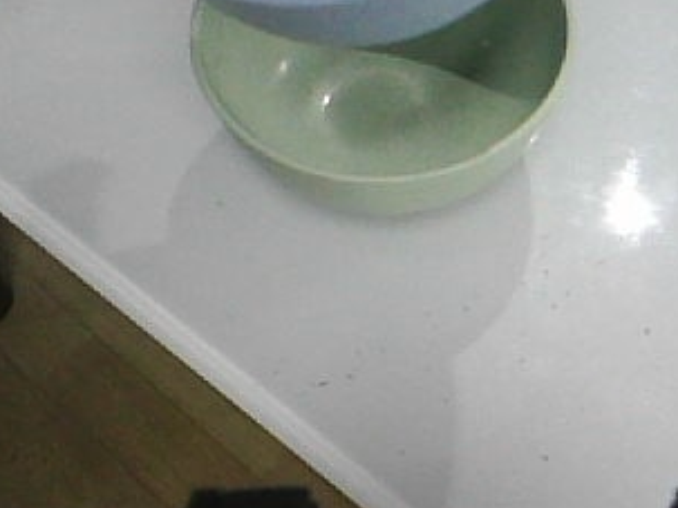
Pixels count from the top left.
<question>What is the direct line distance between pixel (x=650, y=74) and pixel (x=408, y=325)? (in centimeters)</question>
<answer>15.1 cm</answer>
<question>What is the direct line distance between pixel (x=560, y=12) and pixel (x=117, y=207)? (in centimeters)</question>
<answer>18.2 cm</answer>
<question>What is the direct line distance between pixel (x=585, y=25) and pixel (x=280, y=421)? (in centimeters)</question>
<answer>21.1 cm</answer>
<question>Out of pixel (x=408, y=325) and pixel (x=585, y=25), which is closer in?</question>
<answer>Pixel (x=408, y=325)</answer>
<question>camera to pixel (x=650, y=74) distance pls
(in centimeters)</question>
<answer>44.4 cm</answer>
